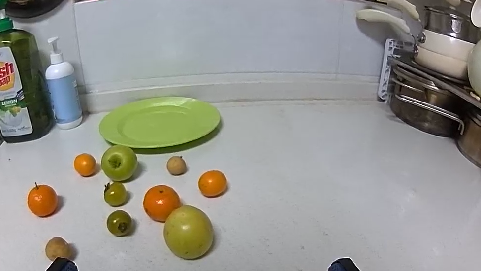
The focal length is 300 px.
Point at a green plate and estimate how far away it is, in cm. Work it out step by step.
Location: (159, 124)
Edge pixels: (99, 129), (220, 116)
Size in the image = sqrt((220 - 99)**2 + (129 - 116)**2) = 122 px
True size ~ 22.3 cm
Depth = focal length * true size / size in the image = 300 * 22.3 / 122 = 54.8 cm
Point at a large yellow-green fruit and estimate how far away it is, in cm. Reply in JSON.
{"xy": [187, 231], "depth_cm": 28.1}
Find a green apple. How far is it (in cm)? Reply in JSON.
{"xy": [118, 163], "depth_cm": 39.7}
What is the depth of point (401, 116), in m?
0.581
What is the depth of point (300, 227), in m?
0.331
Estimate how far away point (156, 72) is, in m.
0.630
